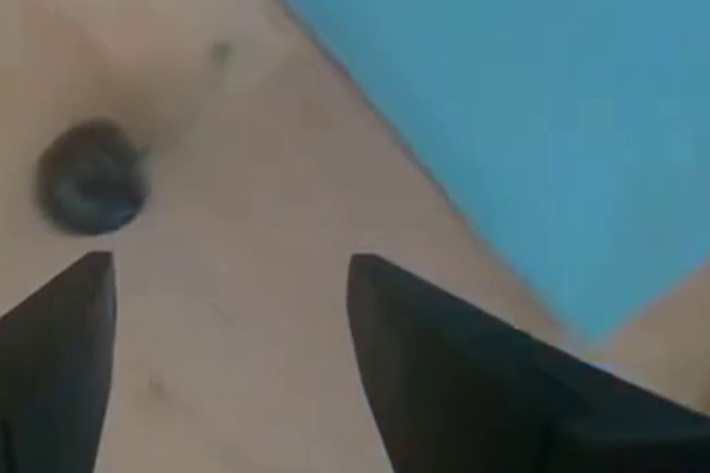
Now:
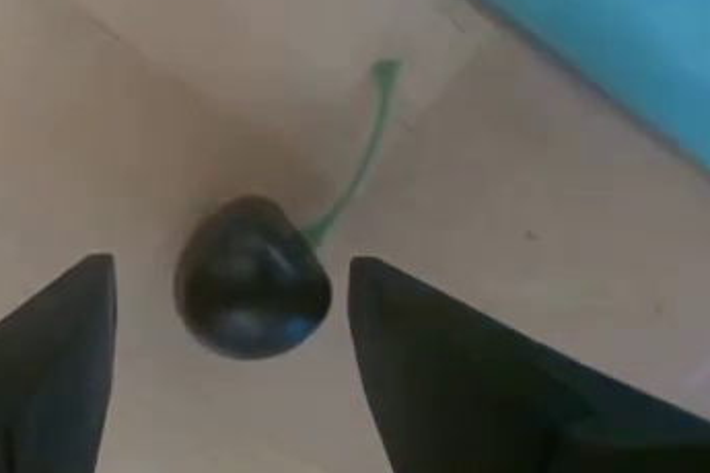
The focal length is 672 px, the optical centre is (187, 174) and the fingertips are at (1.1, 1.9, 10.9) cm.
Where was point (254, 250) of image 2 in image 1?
[93, 157]
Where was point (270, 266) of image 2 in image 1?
[103, 168]
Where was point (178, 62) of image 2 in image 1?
[75, 4]
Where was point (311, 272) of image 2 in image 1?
[134, 176]
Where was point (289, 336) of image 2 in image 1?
[113, 223]
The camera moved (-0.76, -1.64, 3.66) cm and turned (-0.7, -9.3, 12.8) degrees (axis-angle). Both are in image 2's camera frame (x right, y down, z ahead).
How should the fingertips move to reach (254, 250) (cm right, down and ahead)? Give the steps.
In image 1: (93, 157)
Lens distortion: small
Without the rotation = (93, 157) rotated by (0.7, 9.3, -12.8) degrees = (199, 158)
Shift in y = 158 - 250 = -92 px
Pixels from centre = 158 - 174 = -16 px
Depth = (focal length · move down - pixels from centre · move ahead) / shift = (672 · (-1.64) - (-16) · 3.66) / (-92) = (-1102.08 - (-58.56)) / (-92) = -1043.52 / (-92) = 11.3 cm
Right of the camera = (x - centre x) · depth / focal length = (254 - 187) · 11.3 / 672 = 1.1 cm
Down from the camera = (y - centre y) · depth / focal length = (250 - 174) · 11.3 / 672 = 1.3 cm
From the fingertips = (right, down, depth) - fingertips = (1.1, 1.3, 11.3) - (1.1, 1.9, 10.9) = (0.0, -0.6, 0.4) cm
Between the fingers? maybe
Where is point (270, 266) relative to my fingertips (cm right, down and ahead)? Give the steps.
In image 1: (103, 168)
Lens distortion: small
Without the rotation = (103, 168) rotated by (0.7, 9.3, -12.8) degrees = (211, 166)
Shift in y = 166 - 266 = -100 px
Pixels from centre = 166 - 174 = -8 px
Depth = (focal length · move down - pixels from centre · move ahead) / shift = (672 · (-1.64) - (-8) · 3.66) / (-100) = (-1102.08 - (-29.28)) / (-100) = -1072.8 / (-100) = 10.7 cm
Right of the camera = (x - centre x) · depth / focal length = (270 - 187) · 10.7 / 672 = 1.3 cm
Down from the camera = (y - centre y) · depth / focal length = (266 - 174) · 10.7 / 672 = 1.5 cm
From the fingertips = (right, down, depth) - fingertips = (1.3, 1.5, 10.7) - (1.1, 1.9, 10.9) = (0.2, -0.4, -0.2) cm
Between the fingers? yes
